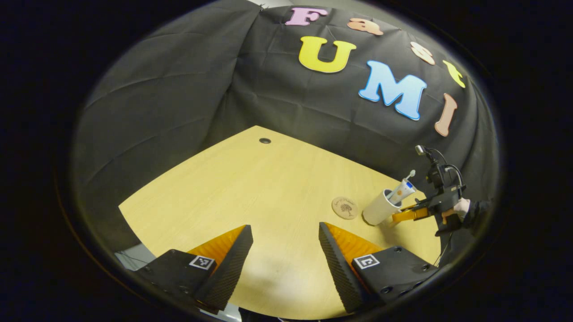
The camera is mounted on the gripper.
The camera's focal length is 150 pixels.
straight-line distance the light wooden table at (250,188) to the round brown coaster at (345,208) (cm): 30.4
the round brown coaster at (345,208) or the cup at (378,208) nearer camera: cup
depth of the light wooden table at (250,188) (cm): 41.3
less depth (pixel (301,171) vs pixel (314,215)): pixel (314,215)
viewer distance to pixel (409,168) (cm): 65.6
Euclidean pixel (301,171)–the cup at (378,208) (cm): 32.2
